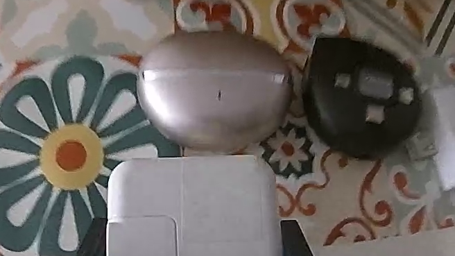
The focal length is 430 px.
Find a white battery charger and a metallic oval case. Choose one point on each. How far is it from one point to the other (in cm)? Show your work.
White battery charger: at (192, 228), depth ≈ 9.8 cm
Metallic oval case: at (216, 91), depth ≈ 15.7 cm
Offset across the image ≈ 3.7 cm
Depth offset = 15.7 - 9.8 = 5.9 cm
Total distance = √(offset across the image² + depth offset²) = √(3.7² + 5.9²) = 7.0 cm
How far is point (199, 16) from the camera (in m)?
0.205
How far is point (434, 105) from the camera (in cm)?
17.2
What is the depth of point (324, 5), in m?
0.214
